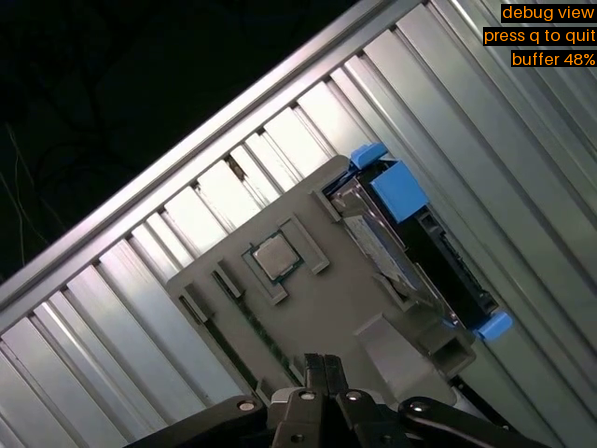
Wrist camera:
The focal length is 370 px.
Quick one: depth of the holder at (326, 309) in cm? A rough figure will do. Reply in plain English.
The picture puts the holder at (326, 309) at a depth of 34 centimetres.

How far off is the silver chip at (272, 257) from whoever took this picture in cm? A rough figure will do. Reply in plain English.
From the viewpoint of this photo, the silver chip at (272, 257) is 33 centimetres away.

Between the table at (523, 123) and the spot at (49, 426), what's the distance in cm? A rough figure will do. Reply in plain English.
The 3D distance between the table at (523, 123) and the spot at (49, 426) comes to 53 centimetres.

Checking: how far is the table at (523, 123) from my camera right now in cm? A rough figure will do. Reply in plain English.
The distance between the lens and the table at (523, 123) is 35 centimetres.

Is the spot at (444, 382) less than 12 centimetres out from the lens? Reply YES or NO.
NO

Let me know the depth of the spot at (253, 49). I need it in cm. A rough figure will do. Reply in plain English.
From where the picture was taken, the spot at (253, 49) is about 116 centimetres away.

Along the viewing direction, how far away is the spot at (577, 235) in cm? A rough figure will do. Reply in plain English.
From the lens, the spot at (577, 235) is about 35 centimetres away.

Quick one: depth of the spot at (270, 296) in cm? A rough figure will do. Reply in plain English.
The depth of the spot at (270, 296) is 33 centimetres.

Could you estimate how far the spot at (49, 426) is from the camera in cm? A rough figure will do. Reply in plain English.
The camera is separated from the spot at (49, 426) by 35 centimetres.

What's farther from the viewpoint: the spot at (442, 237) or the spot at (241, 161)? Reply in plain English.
Of the spot at (442, 237) and the spot at (241, 161), the one farther from the camera is the spot at (241, 161).

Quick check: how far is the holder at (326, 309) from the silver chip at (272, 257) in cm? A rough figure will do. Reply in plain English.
Between the holder at (326, 309) and the silver chip at (272, 257), the distance is 7 centimetres.

